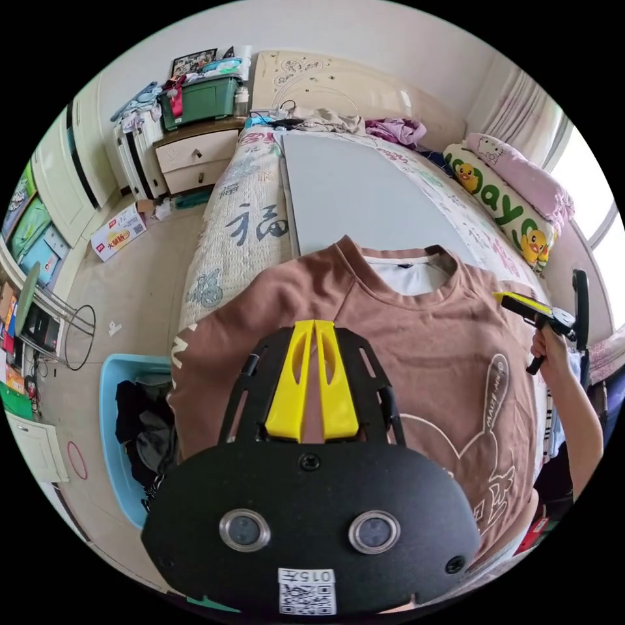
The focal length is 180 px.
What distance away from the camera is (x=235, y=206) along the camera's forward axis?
12.58 inches

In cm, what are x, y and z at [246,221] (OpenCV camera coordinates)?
(-12.6, -18.2, 30.1)

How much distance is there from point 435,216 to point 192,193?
140.1 centimetres

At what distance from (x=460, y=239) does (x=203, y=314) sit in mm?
629

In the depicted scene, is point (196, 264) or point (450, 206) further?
point (450, 206)

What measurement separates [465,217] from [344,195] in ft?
1.877

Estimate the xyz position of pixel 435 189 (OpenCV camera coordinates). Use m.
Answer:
(0.521, -0.552, 0.565)

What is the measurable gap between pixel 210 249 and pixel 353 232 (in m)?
0.249

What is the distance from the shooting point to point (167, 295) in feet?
2.296

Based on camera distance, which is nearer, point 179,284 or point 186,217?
point 179,284

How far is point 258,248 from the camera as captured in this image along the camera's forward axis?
273mm

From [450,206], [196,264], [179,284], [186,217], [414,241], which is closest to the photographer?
[196,264]

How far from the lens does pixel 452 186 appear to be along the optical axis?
71.2cm

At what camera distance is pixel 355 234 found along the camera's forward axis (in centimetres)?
29.7

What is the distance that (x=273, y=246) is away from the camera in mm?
273

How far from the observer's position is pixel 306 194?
337 millimetres

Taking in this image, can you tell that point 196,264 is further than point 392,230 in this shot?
No

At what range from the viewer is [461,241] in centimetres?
39.1

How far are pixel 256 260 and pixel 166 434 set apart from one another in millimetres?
539

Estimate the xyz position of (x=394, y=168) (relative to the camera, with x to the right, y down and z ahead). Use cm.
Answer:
(32.9, -60.7, 55.2)

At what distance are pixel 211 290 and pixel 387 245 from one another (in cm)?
30.1

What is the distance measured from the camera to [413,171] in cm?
61.9

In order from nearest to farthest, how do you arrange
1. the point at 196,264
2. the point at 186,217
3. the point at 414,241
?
1. the point at 196,264
2. the point at 414,241
3. the point at 186,217
